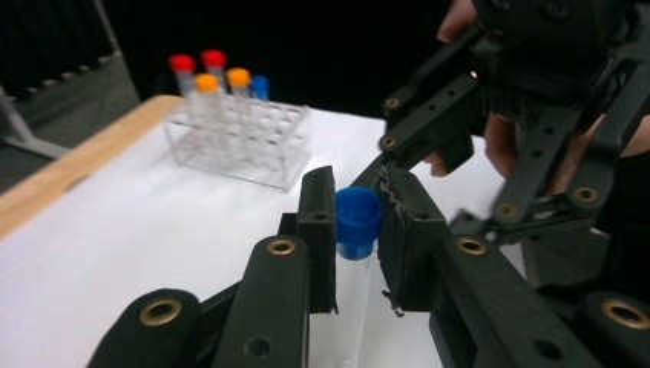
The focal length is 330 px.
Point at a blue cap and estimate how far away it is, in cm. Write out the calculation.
Pixel: (357, 200)
Edges: (358, 187), (358, 258)
Size in pixels = 258 − 187 = 71 px
Real size ≈ 2.0 cm
Distance = focal length × real size ÷ size in pixels = 330 × 2.0 ÷ 71 = 9.3 cm
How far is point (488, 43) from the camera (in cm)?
14.7
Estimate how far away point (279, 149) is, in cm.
35.3
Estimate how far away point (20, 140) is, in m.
1.462
